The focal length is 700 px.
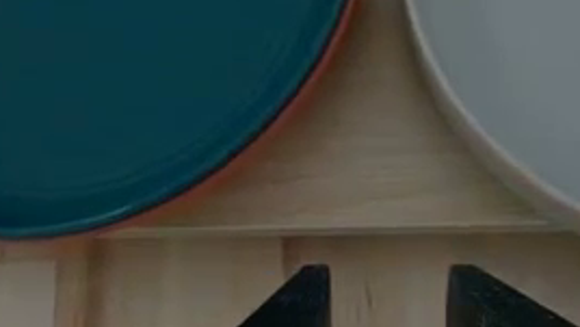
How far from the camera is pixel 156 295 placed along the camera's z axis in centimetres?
26.9

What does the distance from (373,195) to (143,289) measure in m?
0.102

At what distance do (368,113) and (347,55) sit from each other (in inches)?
0.91

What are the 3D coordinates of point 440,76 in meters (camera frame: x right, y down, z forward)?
(0.042, -0.024, 0.195)

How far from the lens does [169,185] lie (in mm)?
202

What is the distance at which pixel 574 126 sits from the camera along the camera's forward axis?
20.7 cm

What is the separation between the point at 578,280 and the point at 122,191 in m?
0.158

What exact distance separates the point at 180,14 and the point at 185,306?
0.107 m

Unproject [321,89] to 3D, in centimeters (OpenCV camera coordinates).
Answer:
(1.1, -2.5, 24.0)

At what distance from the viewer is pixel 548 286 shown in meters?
0.241

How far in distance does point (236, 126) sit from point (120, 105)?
0.046m

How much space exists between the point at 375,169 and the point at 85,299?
0.127 m

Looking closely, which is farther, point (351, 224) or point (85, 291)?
point (85, 291)

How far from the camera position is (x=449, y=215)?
0.711ft

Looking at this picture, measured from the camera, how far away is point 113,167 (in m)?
0.225

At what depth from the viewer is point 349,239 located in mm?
260

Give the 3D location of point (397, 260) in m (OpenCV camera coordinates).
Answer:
(0.040, 0.036, 0.254)

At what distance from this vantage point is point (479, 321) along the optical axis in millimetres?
85

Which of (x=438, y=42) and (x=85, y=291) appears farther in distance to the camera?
(x=85, y=291)

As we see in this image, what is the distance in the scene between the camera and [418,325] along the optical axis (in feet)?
0.807
